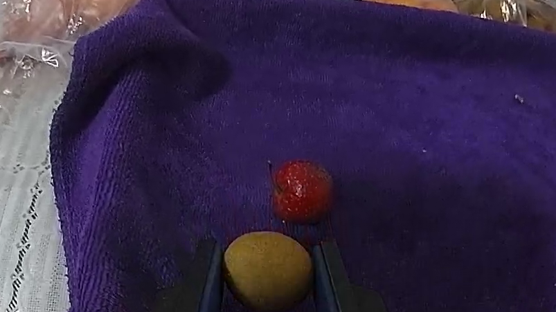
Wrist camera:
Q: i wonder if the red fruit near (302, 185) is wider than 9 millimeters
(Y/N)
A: Y
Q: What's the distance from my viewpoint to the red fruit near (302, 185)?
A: Roughly 14.6 centimeters from the viewpoint.
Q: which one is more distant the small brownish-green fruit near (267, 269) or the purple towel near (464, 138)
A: The purple towel is deeper.
